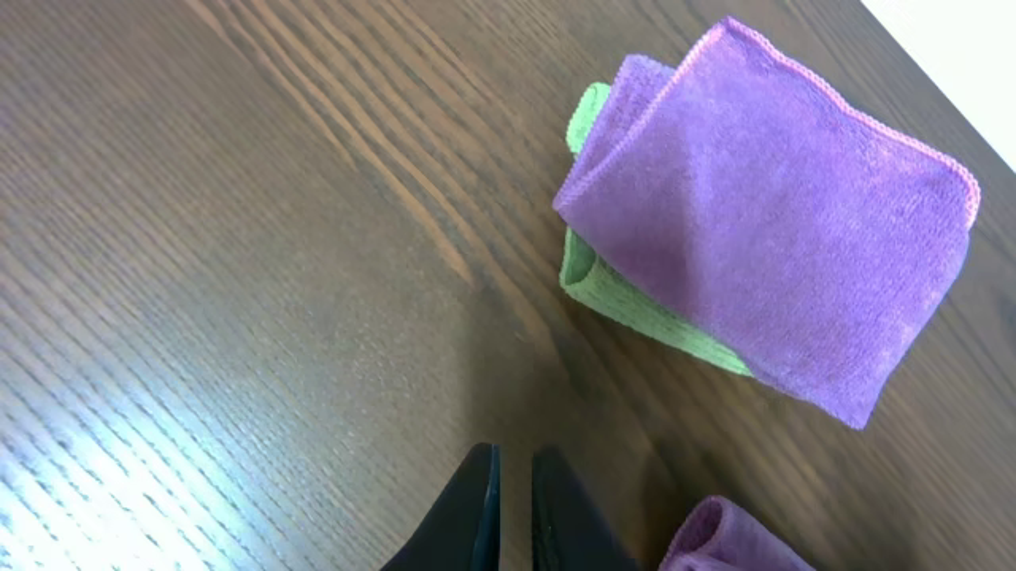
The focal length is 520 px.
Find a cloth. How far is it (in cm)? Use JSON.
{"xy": [773, 213], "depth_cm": 22.2}
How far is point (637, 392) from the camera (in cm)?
25.3
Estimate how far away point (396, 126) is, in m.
0.25
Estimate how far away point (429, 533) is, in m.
0.06
